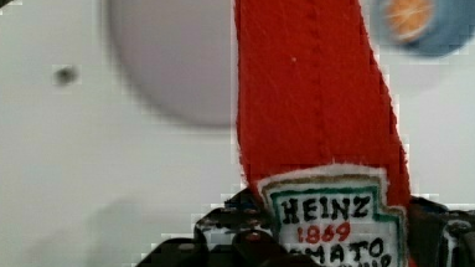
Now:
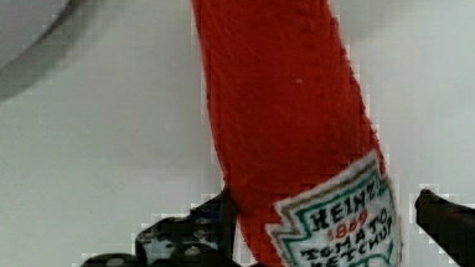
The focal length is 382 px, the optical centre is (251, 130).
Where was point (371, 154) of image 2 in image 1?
moved
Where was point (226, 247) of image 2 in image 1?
on the gripper
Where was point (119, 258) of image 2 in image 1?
on the gripper
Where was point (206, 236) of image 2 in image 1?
on the gripper
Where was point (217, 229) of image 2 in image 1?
on the gripper
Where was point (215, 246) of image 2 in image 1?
on the gripper
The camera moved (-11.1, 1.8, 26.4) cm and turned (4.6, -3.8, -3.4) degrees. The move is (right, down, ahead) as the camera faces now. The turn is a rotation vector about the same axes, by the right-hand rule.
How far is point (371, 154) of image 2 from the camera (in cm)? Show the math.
In image 1: it moved, so can't triangulate
Estimated depth ≈ 14.8 cm
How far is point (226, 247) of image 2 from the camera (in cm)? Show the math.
In image 1: it moves with the camera, so can't triangulate
Estimated depth ≈ 11.6 cm
